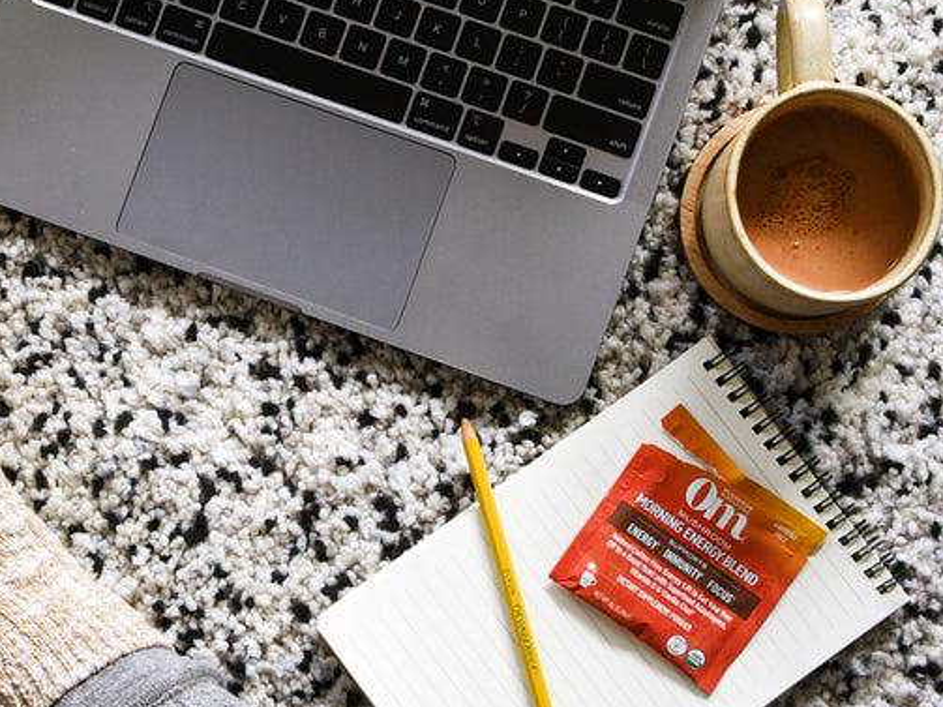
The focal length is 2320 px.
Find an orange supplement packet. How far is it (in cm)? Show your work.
Location: (688, 552)
Edges: (662, 421), (726, 668)
Size in pixels = √((726 − 662)² + (668 − 421)²) = 255 px
Actual size ≈ 11.0 cm
Depth = focal length × actual size ÷ size in pixels = 2320 × 11.0 ÷ 255 = 100.1 cm
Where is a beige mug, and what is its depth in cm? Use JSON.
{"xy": [820, 188], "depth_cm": 98.9}
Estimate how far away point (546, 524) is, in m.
1.003
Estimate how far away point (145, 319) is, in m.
1.023
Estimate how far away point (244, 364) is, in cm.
102.1
